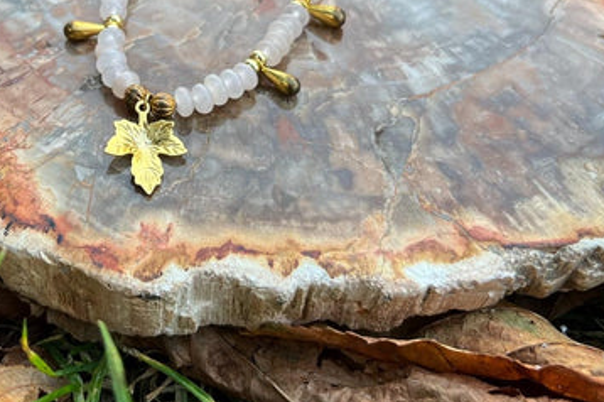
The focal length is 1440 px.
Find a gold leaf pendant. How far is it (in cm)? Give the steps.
Location: (145, 146)
Edges: (135, 108), (159, 183)
Apparent size = sqrt((159 - 135)^2 + (183 - 108)^2) = 79 px
Physical size: about 1.2 cm
Depth = focal length * physical size / apparent size = 1440 * 1.2 / 79 = 21.9 cm
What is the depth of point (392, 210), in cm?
21.1
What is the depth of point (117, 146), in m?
0.21
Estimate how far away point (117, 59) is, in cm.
22.3
